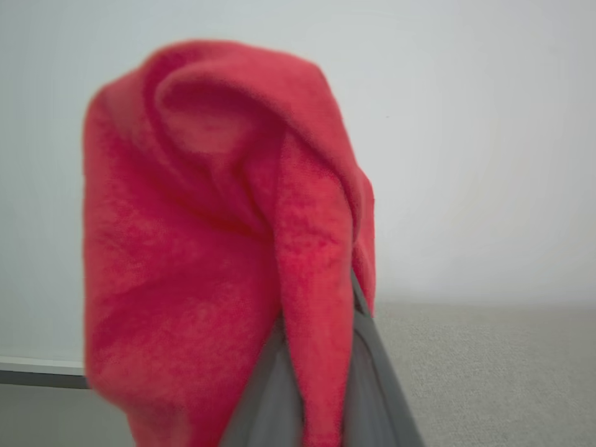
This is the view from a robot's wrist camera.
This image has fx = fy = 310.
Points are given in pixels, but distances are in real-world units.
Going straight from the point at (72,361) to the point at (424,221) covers 0.703m.
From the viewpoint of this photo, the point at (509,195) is 0.481m away.
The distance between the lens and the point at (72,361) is 0.588m.
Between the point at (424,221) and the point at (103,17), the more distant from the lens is the point at (424,221).
